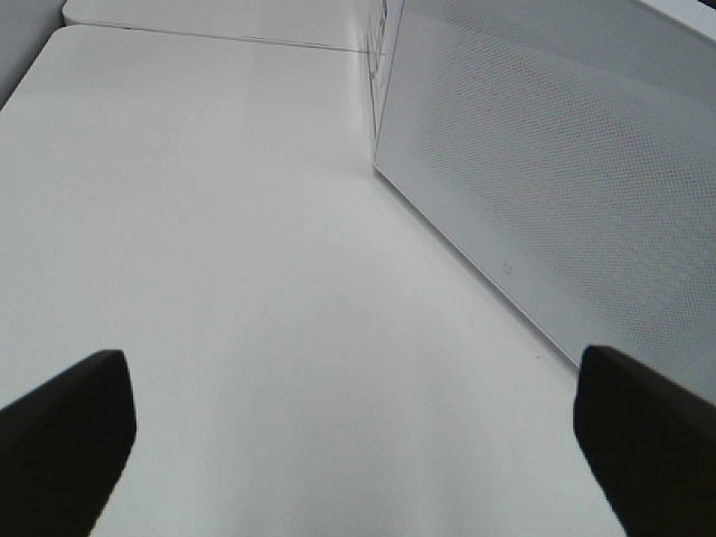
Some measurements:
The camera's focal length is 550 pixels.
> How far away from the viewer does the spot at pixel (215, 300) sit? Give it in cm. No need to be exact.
40
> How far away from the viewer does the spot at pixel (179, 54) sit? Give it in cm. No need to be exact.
62
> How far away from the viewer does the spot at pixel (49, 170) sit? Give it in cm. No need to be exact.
48
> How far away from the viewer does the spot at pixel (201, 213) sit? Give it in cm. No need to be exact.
46
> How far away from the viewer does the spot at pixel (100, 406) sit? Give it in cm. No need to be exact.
11
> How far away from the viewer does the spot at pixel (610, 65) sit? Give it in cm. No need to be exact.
29
